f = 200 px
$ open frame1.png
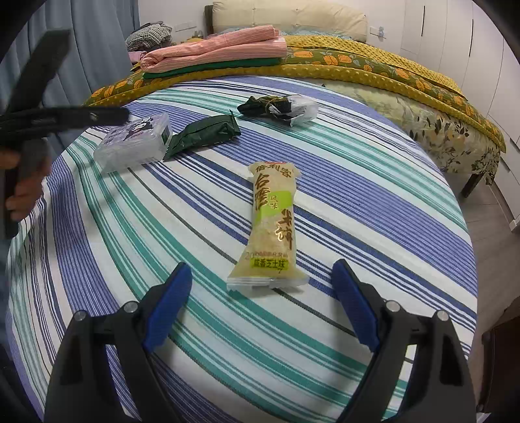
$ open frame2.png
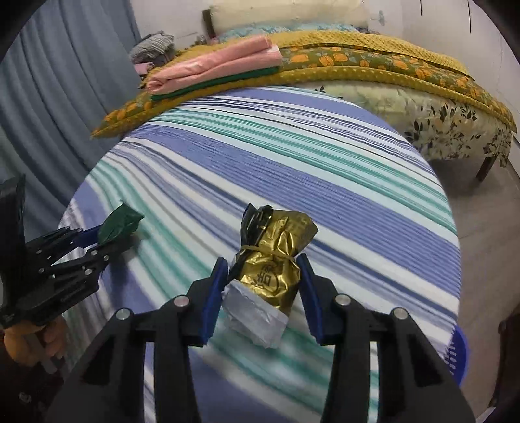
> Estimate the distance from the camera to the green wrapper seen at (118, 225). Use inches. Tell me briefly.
Looks like 7.1 inches.
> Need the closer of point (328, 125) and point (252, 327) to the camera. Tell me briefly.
Should be point (252, 327).
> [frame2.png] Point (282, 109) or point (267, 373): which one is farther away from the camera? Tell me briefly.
I think point (282, 109).
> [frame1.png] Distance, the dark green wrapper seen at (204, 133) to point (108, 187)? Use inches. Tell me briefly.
It's about 4.8 inches.
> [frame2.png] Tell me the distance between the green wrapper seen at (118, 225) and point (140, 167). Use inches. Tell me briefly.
6.3 inches or so.
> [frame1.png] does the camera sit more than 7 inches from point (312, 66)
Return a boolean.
true
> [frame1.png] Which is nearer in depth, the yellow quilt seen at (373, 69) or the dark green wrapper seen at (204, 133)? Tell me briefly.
Going with the dark green wrapper.
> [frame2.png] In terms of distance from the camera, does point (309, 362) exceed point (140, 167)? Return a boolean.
false
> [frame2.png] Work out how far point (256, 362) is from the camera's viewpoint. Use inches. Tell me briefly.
4.7 inches.
